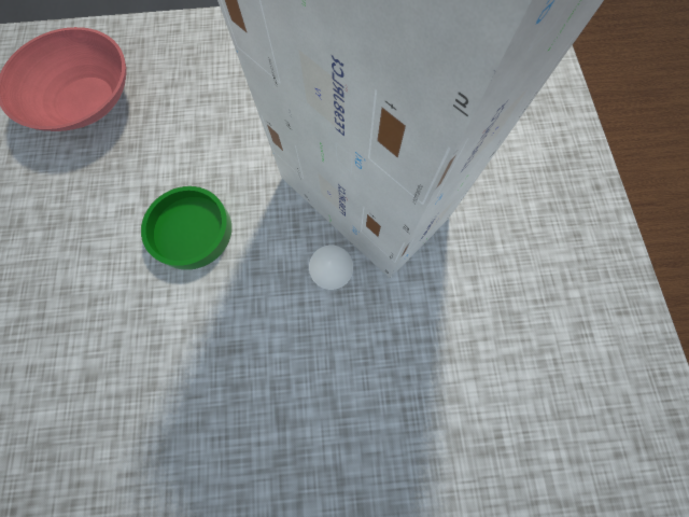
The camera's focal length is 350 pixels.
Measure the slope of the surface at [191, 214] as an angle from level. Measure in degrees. 0
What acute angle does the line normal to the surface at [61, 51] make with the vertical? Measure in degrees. 47
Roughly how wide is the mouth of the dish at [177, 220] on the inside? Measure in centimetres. 5.8
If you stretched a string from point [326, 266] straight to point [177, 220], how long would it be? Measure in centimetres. 13.4
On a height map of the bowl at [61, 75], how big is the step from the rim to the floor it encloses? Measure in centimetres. 2.7
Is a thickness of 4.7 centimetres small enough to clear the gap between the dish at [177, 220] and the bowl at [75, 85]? Yes.
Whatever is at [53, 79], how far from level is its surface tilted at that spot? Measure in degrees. 39
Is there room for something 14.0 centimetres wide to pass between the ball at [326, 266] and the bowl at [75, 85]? Yes.
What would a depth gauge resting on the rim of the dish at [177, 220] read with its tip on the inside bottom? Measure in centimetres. 1.1
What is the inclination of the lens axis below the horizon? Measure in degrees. 73
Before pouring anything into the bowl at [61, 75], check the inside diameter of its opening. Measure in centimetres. 9.8
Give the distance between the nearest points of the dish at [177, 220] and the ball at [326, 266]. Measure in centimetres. 7.0
